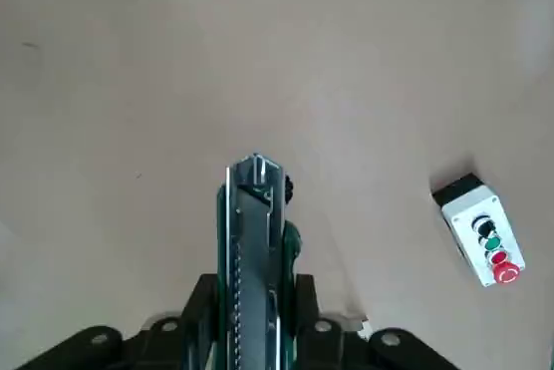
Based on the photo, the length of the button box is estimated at 7.0 inches.
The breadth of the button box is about 3.0 inches.
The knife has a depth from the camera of 5.6 inches.
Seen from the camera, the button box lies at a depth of 22.2 inches.
